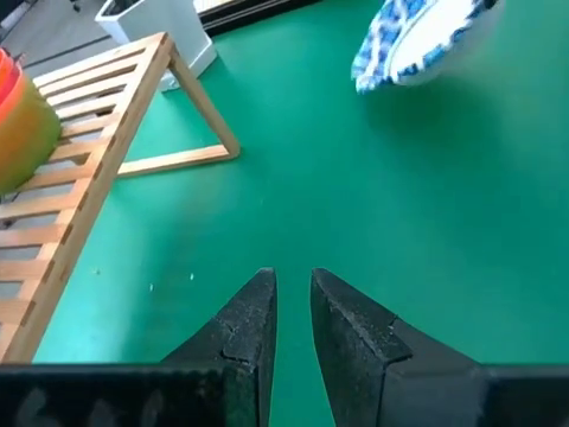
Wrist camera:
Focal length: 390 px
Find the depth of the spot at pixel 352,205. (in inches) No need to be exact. 15 in.
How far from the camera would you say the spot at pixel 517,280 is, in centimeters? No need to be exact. 29 cm.
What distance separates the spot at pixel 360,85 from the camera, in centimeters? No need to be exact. 40 cm.
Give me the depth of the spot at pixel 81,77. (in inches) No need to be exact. 15 in.
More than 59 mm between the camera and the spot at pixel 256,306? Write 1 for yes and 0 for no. 1
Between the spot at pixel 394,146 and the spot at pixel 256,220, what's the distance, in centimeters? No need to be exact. 16 cm.
